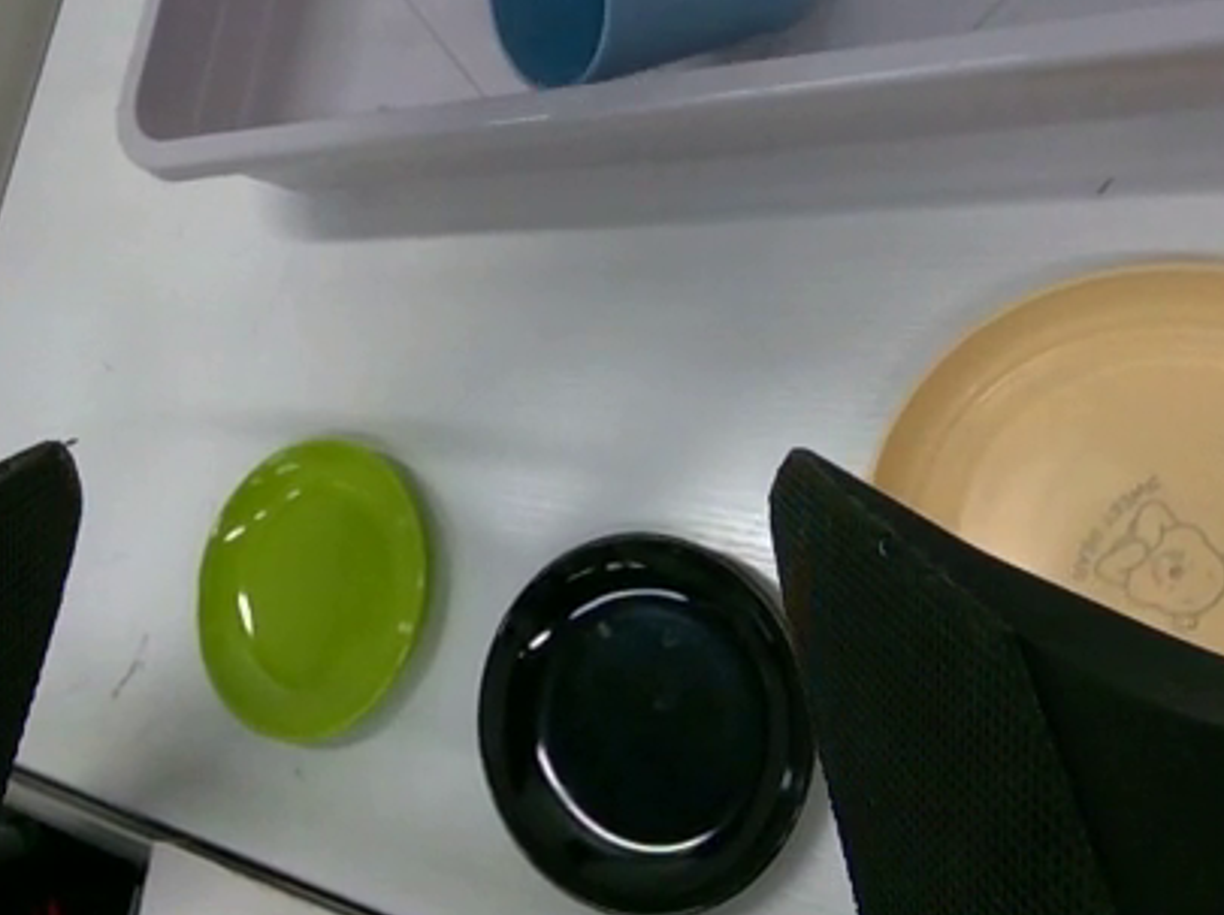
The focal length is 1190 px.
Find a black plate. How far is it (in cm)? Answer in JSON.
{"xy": [645, 732], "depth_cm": 48.8}
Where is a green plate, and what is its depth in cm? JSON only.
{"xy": [315, 551], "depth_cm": 61.5}
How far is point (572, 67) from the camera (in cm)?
52.3
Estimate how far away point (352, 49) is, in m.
0.719
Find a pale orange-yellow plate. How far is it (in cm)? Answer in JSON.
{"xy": [1177, 439], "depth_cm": 41.3}
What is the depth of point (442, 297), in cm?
62.6
